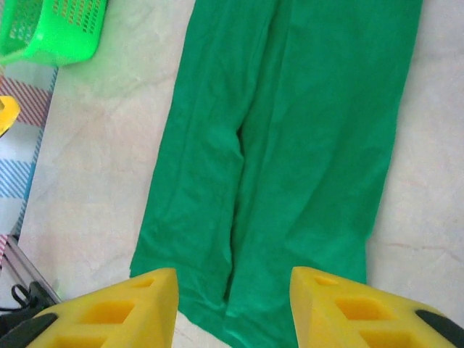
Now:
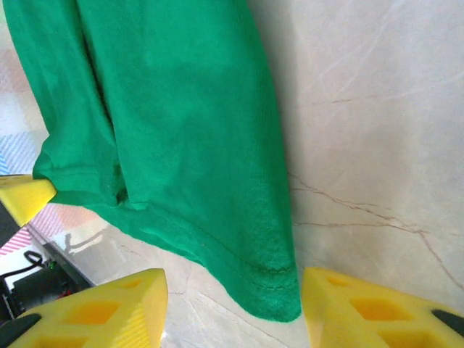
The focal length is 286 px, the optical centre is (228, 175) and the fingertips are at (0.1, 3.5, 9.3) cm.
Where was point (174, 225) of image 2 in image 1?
[259, 337]
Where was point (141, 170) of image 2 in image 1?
[247, 293]
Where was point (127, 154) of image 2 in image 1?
[242, 280]
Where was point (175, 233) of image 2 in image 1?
[257, 342]
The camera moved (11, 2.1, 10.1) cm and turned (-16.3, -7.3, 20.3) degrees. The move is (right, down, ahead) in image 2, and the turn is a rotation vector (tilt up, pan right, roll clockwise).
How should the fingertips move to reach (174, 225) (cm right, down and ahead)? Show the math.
Same point in image 1: (259, 337)
Lens distortion: small
Corrected for the turn = (259, 337) rotated by (16.3, 7.3, -20.3) degrees = (328, 222)
Disparity in x = 328 - 174 = 154 px
Pixels from centre = 328 - 228 = 100 px
Depth = (focal length · move right - pixels from centre · move ahead) / disparity = (286 · 11 - 100 · 10.1) / 154 = (3146 - 1010) / 154 = 2136 / 154 = 13.9 cm
Right of the camera = (x - centre x) · depth / focal length = (174 - 228) · 13.9 / 286 = -2.6 cm
Down from the camera = (y - centre y) · depth / focal length = (225 - 175) · 13.9 / 286 = 2.4 cm
From the fingertips = (right, down, depth) - fingertips = (-2.6, 2.4, 13.9) - (0.1, 3.5, 9.3) = (-2.7, -1.1, 4.6) cm
Between the fingers? no
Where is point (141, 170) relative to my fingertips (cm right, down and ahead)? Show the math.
Same point in image 1: (247, 293)
Lens distortion: small
Corrected for the turn = (247, 293) rotated by (16.3, 7.3, -20.3) degrees = (306, 190)
Disparity in x = 306 - 141 = 165 px
Pixels from centre = 306 - 228 = 78 px
Depth = (focal length · move right - pixels from centre · move ahead) / disparity = (286 · 11 - 78 · 10.1) / 165 = (3146 - 787.8) / 165 = 2358.2 / 165 = 14.3 cm
Right of the camera = (x - centre x) · depth / focal length = (141 - 228) · 14.3 / 286 = -4.4 cm
Down from the camera = (y - centre y) · depth / focal length = (170 - 175) · 14.3 / 286 = -0.2 cm
From the fingertips = (right, down, depth) - fingertips = (-4.4, -0.2, 14.3) - (0.1, 3.5, 9.3) = (-4.5, -3.7, 5.0) cm
Between the fingers? no
